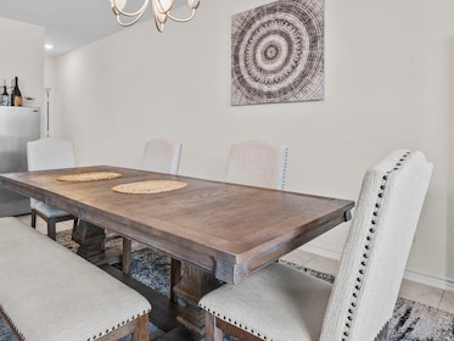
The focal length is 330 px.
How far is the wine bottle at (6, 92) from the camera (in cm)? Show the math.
Edges: (5, 80), (5, 105)
Actual size ≈ 33.5 cm
Apparent size = 105 - 80 = 25 px
Depth = focal length × actual size / apparent size = 330 × 33.5 / 25 = 442.2 cm
